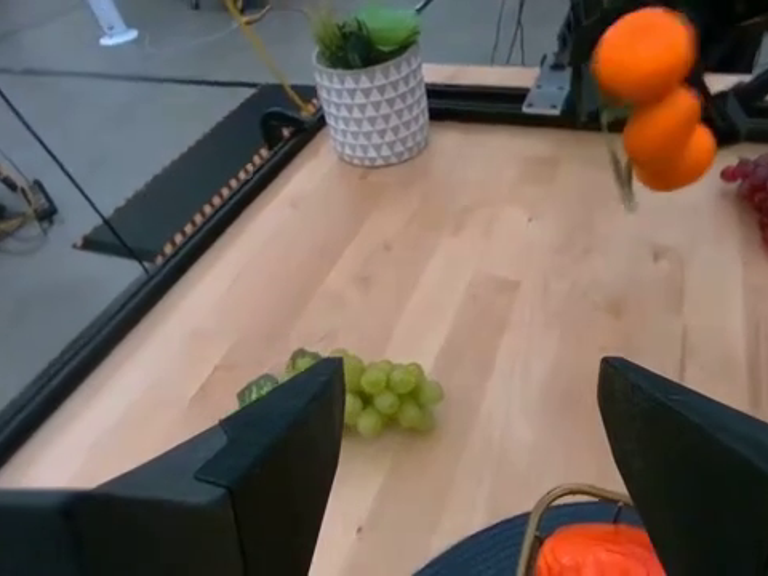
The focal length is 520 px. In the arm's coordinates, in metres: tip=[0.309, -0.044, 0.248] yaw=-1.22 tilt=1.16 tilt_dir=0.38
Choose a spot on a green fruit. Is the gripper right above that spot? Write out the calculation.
Green fruit: pixel (372, 421)
Where the gripper would land: below the image
Error right in the image ≈ -0.065 m
Error up in the image ≈ 0.138 m
Image right, in the arm's axes = (cos(yaw), sin(yaw)) = (cos(-1.22), sin(-1.22)) = (0.344, -0.939)
Image up, in the arm's axes = (-sin(yaw), cos(yaw)) = (0.939, 0.344)
Move = error right × image right + error up × image up = -0.065 × (0.344, -0.939) + 0.138 × (0.939, 0.344) = (0.107, 0.109) m
Goal = tip + move = (0.309, -0.044) + (0.107, 0.109) = (0.416, 0.065) m
Distance to move = √(0.107² + 0.109²) = 0.153 m
Lined up (within 0.02 m)? 0.153 ≥ 0.02, so no
